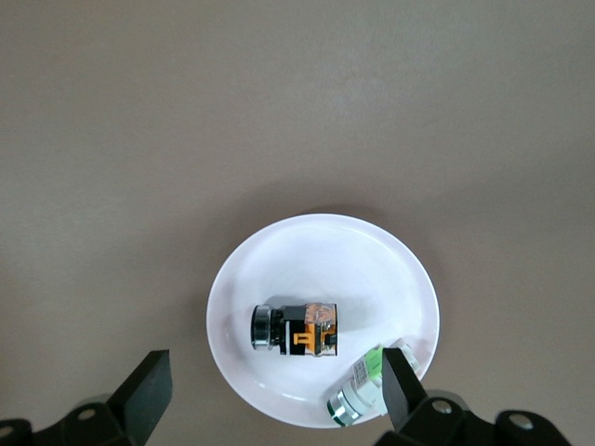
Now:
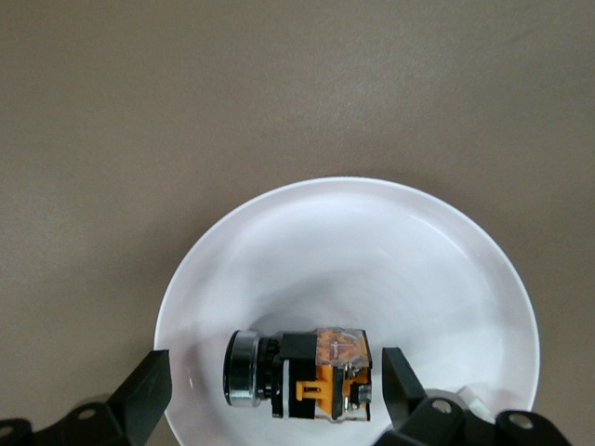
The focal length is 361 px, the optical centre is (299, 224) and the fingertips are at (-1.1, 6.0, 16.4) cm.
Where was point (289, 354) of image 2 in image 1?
[289, 317]
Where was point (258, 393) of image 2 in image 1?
[271, 341]
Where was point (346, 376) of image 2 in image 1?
[322, 330]
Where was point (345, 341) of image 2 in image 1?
[323, 310]
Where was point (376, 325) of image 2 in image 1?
[343, 300]
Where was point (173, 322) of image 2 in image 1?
[216, 302]
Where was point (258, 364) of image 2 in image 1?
[271, 325]
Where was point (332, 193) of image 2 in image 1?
[314, 222]
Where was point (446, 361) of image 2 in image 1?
[387, 322]
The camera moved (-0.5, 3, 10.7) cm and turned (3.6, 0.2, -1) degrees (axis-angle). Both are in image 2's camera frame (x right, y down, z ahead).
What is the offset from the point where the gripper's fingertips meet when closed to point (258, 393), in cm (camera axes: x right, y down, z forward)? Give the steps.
Same point in image 1: (271, 341)
Lens distortion: small
With the camera's turn undone = (271, 341) rotated by (-3.6, -0.2, 1) degrees = (267, 366)
Disparity in y = 366 - 393 = -27 px
Pixels from centre = 366 - 224 = 142 px
Depth = (focal length × move down - pixels from centre × move ahead) / disparity = (361 × 3 - 142 × 10.7) / (-27) = (1083 - 1519.4) / (-27) = -436.4 / (-27) = 16.2 cm
Right of the camera = (x - centre x) × depth / focal length = (258 - 299) × 16.2 / 361 = -1.8 cm
Down from the camera = (y - centre y) × depth / focal length = (393 - 224) × 16.2 / 361 = 7.6 cm
Offset = (right, down, depth) - fingertips = (-1.8, 7.6, 16.2) - (-1.1, 6.0, 16.4) = (-0.7, 1.6, -0.2) cm
Would closing now pinch that exact spot? maybe
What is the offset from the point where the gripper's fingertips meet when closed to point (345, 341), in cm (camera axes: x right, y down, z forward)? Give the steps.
Same point in image 1: (323, 310)
Lens distortion: small
With the camera's turn undone = (323, 310) rotated by (-3.6, -0.2, 1) degrees = (320, 335)
Disparity in x = 320 - 345 = -25 px
Pixels from centre = 320 - 299 = 21 px
Depth = (focal length × move right - pixels from centre × move ahead) / disparity = (361 × (-0.5) - 21 × 10.7) / (-25) = (-180.5 - 224.7) / (-25) = -405.2 / (-25) = 16.2 cm
Right of the camera = (x - centre x) × depth / focal length = (345 - 299) × 16.2 / 361 = 2.1 cm
Down from the camera = (y - centre y) × depth / focal length = (341 - 224) × 16.2 / 361 = 5.3 cm
Offset = (right, down, depth) - fingertips = (2.1, 5.3, 16.2) - (-1.1, 6.0, 16.4) = (3.2, -0.7, -0.2) cm
Would closing now pinch that exact spot? maybe
